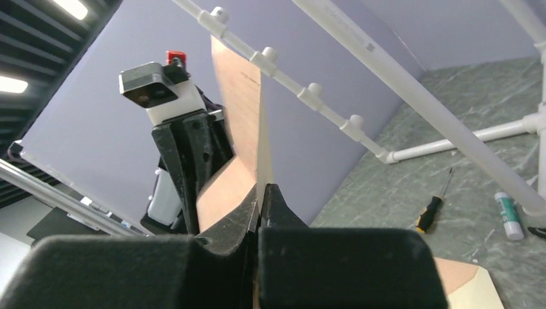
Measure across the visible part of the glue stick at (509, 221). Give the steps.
Real span ≈ 8.2 cm
Edges: (500, 192), (516, 239)
Span in the image = √((516 − 500)² + (239 − 192)²) = 50 px
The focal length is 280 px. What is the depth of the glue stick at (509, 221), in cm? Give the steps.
Depth = focal length × real span / span in the image = 280 × 8.2 / 50 = 45.9 cm
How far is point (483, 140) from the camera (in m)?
0.57
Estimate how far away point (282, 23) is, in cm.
84.4
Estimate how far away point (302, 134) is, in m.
0.92
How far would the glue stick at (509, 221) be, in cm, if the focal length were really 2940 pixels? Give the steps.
Depth = focal length × real span / span in the image = 2940 × 8.2 / 50 = 482.2 cm
